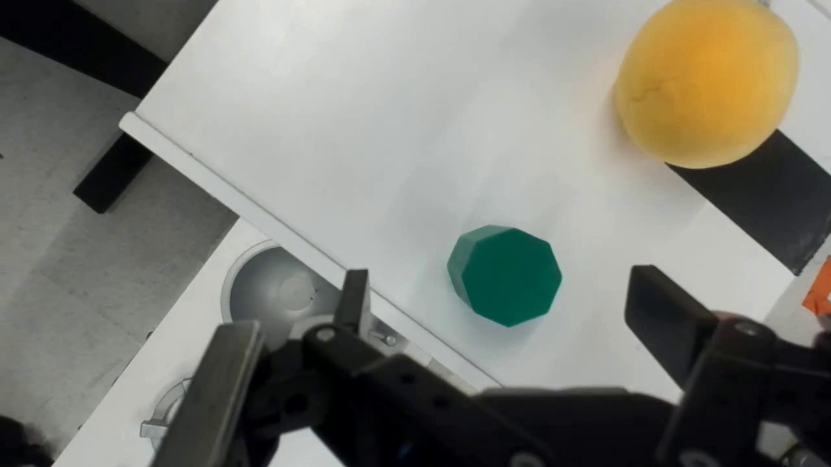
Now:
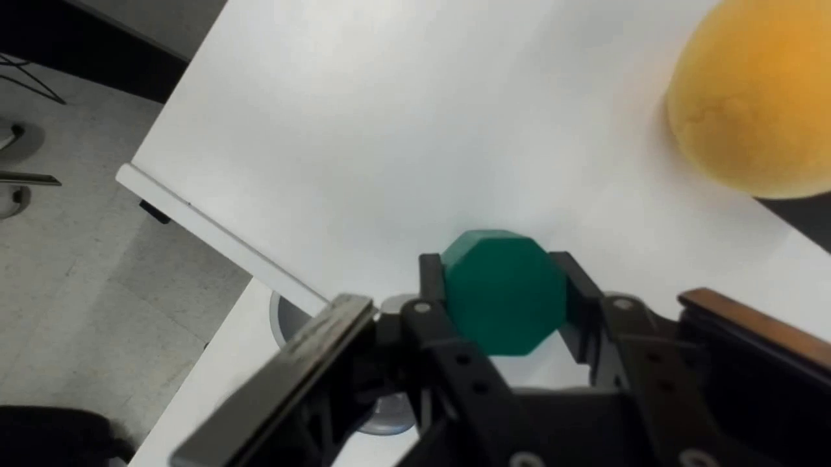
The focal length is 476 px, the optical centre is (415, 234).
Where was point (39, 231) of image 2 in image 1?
out of view
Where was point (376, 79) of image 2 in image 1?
[373, 53]
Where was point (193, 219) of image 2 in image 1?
[195, 169]
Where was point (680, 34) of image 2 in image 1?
[625, 38]
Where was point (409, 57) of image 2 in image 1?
[403, 37]
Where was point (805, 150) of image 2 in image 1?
[718, 123]
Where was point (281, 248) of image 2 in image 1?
[277, 201]
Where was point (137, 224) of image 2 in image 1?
[69, 213]
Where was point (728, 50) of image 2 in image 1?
[665, 43]
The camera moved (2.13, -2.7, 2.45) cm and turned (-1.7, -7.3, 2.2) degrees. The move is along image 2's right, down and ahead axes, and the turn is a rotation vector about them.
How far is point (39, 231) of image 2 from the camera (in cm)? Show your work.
In image 1: out of view, so can't triangulate
Estimated depth ≈ 107.8 cm
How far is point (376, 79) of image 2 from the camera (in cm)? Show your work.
In image 1: (373, 53)
Lens distortion: small
Without the rotation = (373, 53) rotated by (1.7, 7.3, -2.2) degrees = (426, 38)
Disparity in x = 426 − 376 = 50 px
Pixels from centre = 426 − 415 = 11 px
Depth = (focal length × move right − pixels from centre × move ahead) / disparity = (476 × 2.13 − 11 × 2.45) / 50 = (1013.88 − 26.95) / 50 = 986.93 / 50 = 19.7 cm
